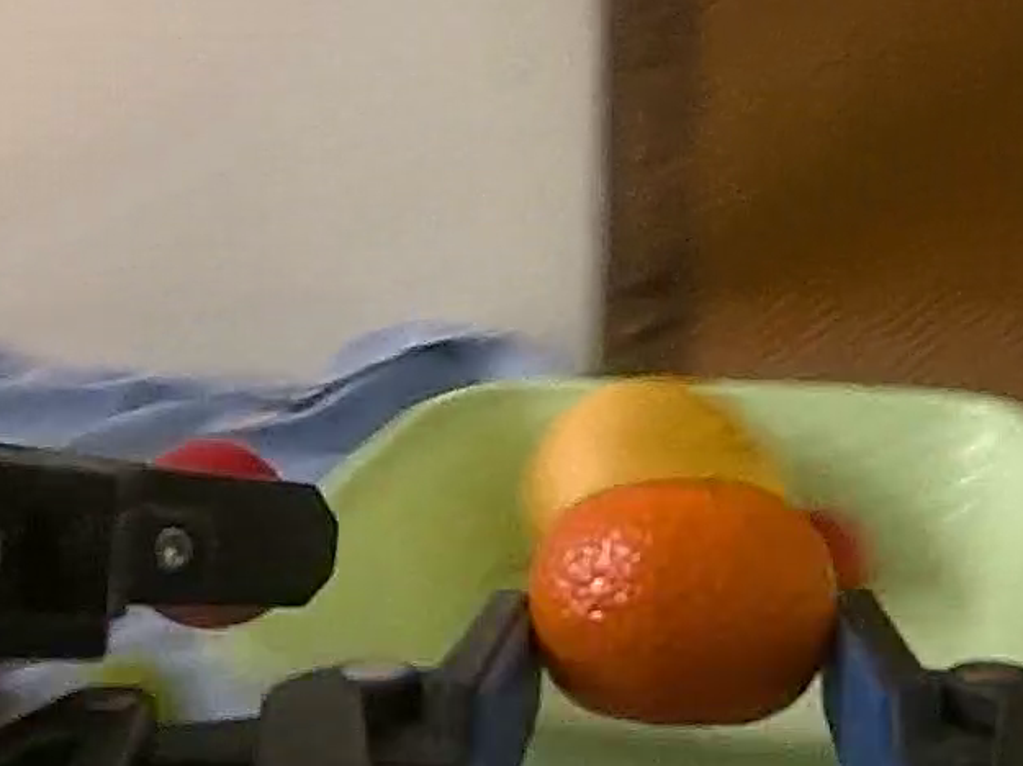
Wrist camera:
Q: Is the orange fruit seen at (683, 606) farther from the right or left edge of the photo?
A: left
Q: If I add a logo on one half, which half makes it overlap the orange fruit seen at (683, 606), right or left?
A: right
